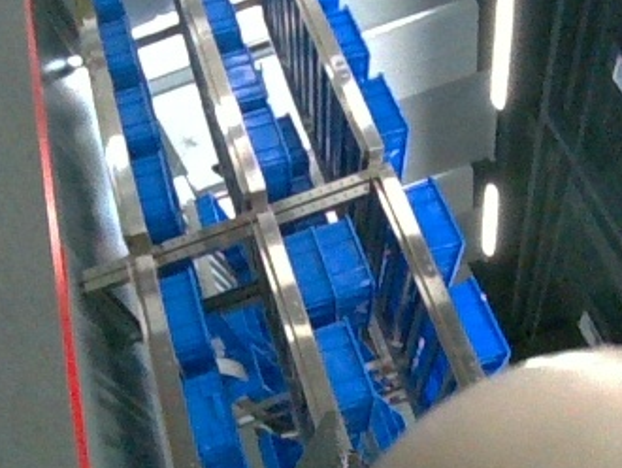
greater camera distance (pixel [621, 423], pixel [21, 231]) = pixel [21, 231]
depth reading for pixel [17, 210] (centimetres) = 72.2
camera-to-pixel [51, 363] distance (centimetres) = 67.8
